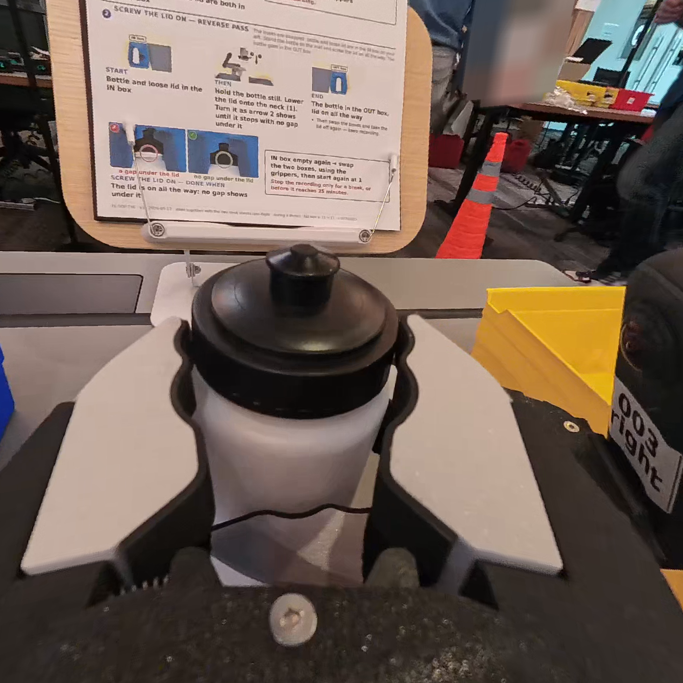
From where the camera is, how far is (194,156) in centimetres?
33.8

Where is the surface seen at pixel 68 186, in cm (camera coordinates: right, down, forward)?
(-23.1, -13.0, 30.9)

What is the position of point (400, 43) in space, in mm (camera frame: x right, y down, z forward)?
(54, -286, 392)

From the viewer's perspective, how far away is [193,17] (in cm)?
32.5

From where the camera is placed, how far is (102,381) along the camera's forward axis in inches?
3.47

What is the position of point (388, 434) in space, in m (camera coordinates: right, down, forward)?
(0.009, 0.019, 0.082)

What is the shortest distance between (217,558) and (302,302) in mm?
87

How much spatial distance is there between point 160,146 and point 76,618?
0.370 metres

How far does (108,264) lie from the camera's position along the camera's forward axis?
512 millimetres

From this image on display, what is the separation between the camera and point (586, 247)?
2.899 meters

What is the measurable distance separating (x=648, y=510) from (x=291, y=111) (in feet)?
1.239

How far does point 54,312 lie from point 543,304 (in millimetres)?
531

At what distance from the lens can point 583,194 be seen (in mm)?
3140

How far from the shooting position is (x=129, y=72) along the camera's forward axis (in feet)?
1.029

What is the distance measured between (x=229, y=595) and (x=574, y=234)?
3.573 meters

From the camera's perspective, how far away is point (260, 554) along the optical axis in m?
0.120

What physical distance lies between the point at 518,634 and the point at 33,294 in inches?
21.76

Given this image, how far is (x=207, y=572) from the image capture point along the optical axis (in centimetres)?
5.5
